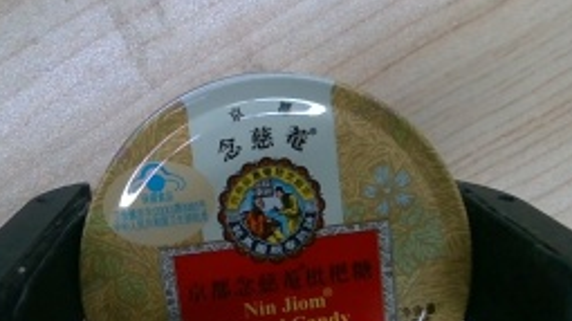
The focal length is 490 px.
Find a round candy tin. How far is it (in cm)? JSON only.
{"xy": [274, 239], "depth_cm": 8.5}
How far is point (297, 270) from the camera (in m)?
0.086
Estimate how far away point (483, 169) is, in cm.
11.2
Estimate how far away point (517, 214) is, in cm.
7.7
